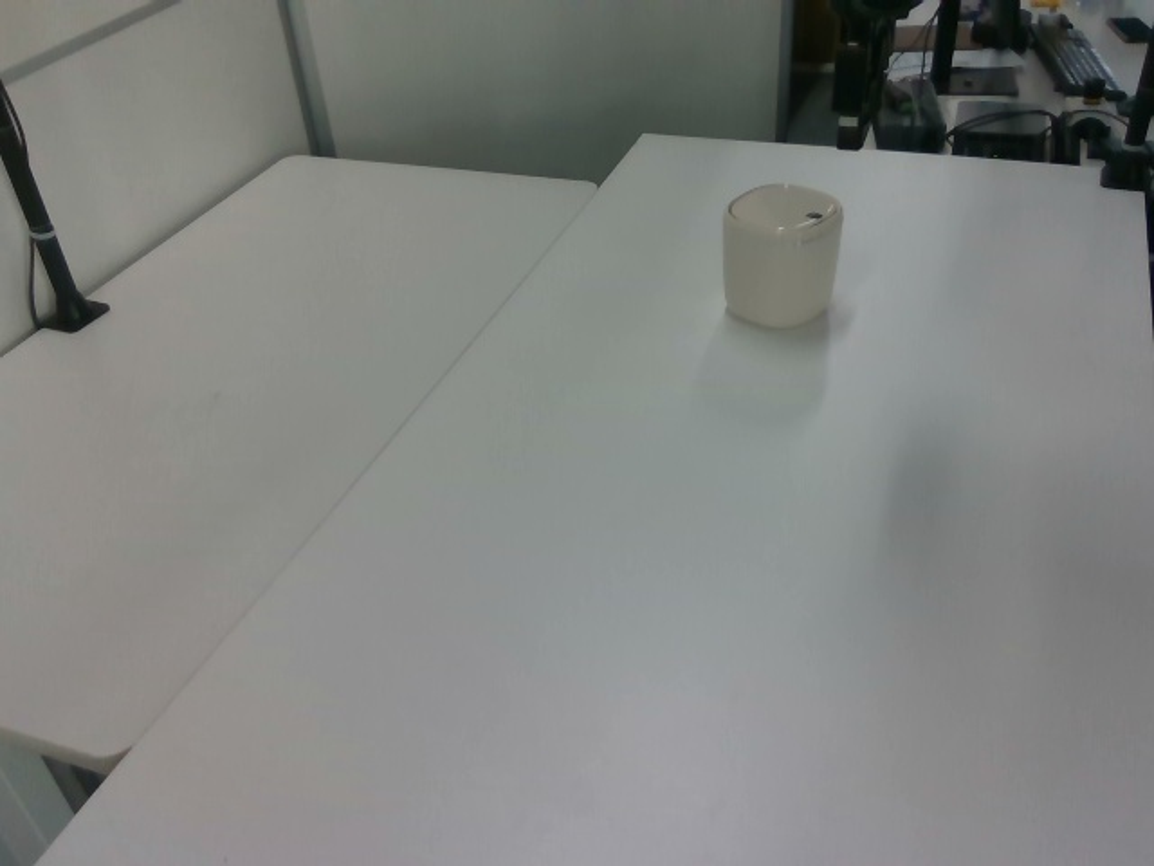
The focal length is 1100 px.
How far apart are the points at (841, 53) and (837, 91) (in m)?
0.032
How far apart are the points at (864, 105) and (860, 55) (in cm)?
5.1
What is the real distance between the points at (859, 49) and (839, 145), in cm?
9.8
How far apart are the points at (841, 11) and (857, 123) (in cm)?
9.6
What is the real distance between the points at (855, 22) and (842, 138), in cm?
9.9
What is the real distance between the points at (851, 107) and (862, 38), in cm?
6.0
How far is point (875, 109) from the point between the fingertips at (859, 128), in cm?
4.4
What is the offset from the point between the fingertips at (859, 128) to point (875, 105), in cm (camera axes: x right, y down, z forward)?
2.2, -3.0, 2.5
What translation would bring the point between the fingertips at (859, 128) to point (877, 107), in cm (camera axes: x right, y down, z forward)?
2.4, -2.8, 2.5
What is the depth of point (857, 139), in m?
1.000
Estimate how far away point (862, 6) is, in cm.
93.9
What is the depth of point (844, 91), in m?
0.979
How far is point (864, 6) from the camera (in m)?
0.938
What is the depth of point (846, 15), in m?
0.952
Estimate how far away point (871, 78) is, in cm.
97.1
